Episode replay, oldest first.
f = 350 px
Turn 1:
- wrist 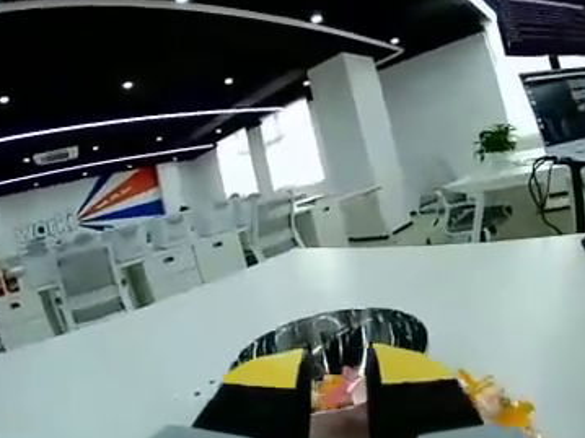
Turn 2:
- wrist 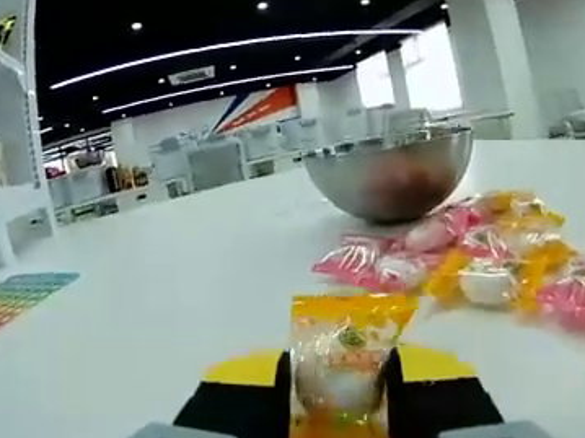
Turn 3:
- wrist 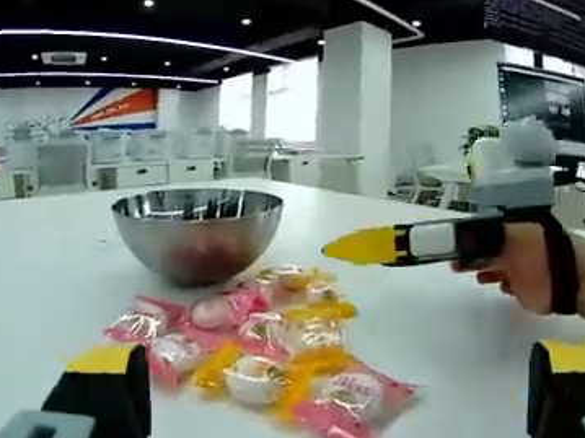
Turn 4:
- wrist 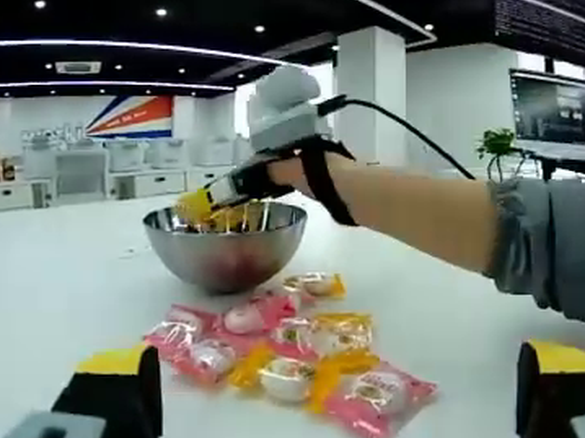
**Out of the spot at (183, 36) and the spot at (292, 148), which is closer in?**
spot at (292, 148)

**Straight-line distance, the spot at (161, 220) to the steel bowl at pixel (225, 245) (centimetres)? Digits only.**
15.3

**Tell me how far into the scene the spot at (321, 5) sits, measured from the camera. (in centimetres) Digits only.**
377.4

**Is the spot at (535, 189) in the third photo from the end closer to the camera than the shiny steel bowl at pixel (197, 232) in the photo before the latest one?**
No.

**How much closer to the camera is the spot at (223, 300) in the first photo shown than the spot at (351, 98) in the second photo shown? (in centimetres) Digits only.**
509.8

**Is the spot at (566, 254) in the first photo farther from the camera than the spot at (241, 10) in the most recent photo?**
No.

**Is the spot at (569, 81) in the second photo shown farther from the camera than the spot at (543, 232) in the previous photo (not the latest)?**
Yes.

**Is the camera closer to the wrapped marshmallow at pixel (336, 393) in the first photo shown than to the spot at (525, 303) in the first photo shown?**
Yes.

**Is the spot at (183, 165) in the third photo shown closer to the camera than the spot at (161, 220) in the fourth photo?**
No.

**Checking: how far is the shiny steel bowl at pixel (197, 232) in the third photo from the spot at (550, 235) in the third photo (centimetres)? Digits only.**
28.4

